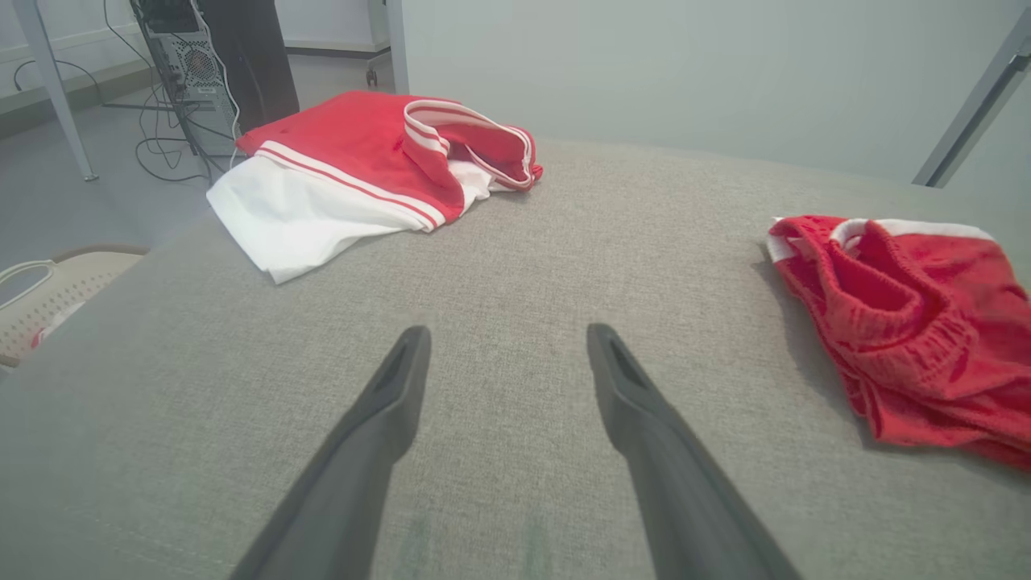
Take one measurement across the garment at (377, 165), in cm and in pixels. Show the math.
Actual size ≈ 20.8 cm
Endpoints: (221, 219), (497, 124)
Size in pixels = √((497 − 221)² + (219 − 124)²) = 292 px
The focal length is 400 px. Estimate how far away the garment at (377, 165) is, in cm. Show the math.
Distance = focal length × actual size / size in pixels = 400 × 20.8 / 292 = 28.5 cm
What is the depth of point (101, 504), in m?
0.16
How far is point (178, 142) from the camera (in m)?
1.38
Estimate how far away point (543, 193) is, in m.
0.33
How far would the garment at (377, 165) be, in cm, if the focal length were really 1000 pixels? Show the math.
Distance = focal length × actual size / size in pixels = 1000 × 20.8 / 292 = 71.2 cm
